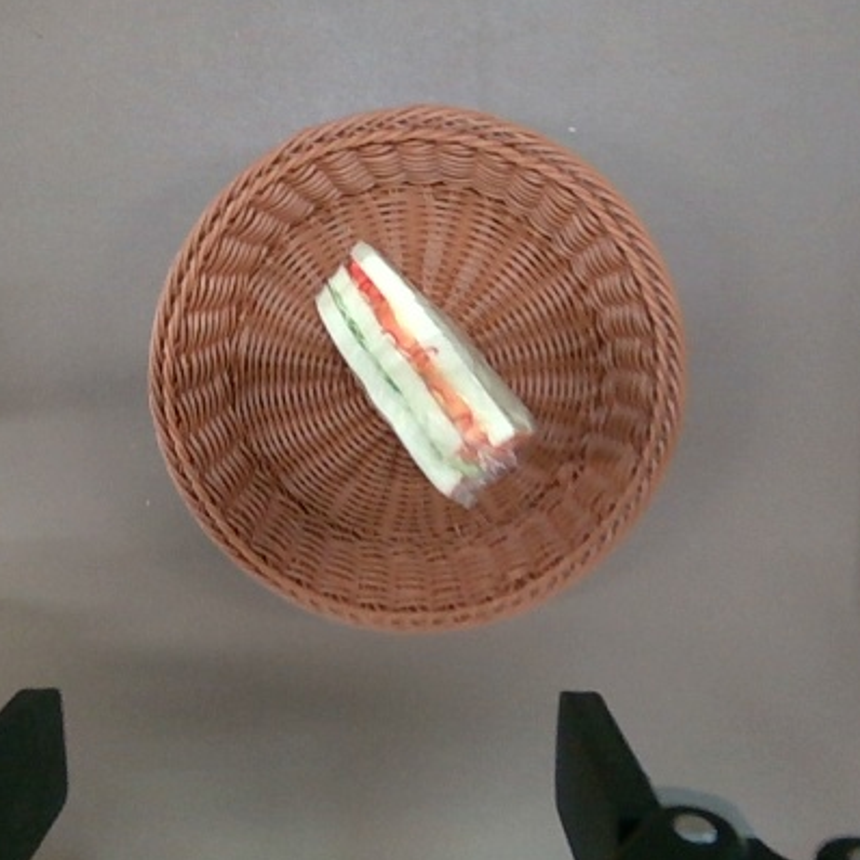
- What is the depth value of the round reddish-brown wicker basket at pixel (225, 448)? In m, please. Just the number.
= 0.499
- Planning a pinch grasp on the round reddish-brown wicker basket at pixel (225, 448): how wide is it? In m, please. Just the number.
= 0.290
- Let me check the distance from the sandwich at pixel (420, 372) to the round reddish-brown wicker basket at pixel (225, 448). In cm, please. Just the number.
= 14.7
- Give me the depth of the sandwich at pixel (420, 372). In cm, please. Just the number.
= 41.0
